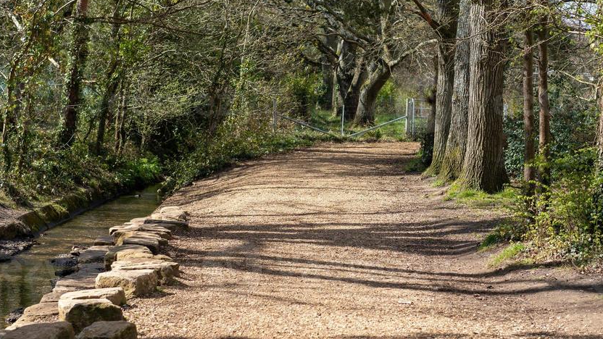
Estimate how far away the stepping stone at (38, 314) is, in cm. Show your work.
Edge pixels: (13, 324), (57, 316)
Physical span ≈ 33.6 cm
Apparent span = sqrt((57 - 13)^2 + (324 - 316)^2) = 45 px
Focal length ≈ 830 px
Depth = focal length * physical span / apparent span = 830 * 33.6 / 45 = 619.7 cm
